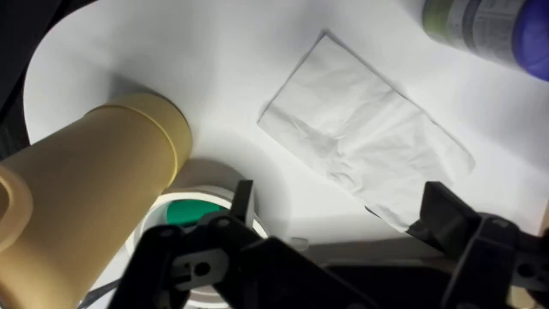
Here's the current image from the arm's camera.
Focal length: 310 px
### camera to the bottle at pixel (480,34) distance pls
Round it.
19 cm

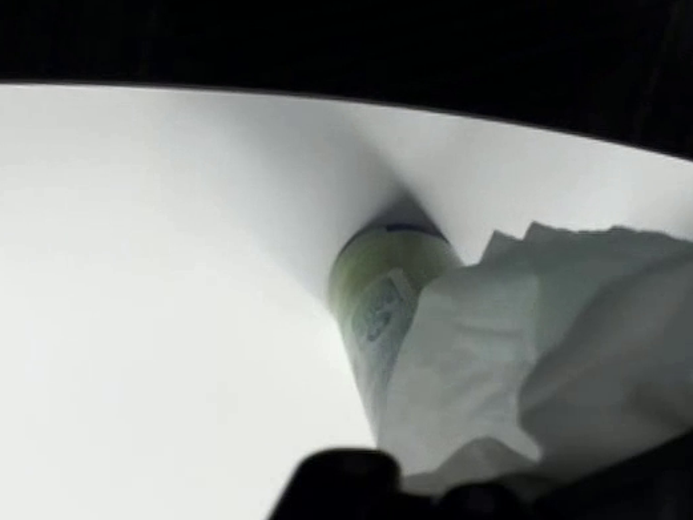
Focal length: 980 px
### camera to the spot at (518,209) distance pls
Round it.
37 cm

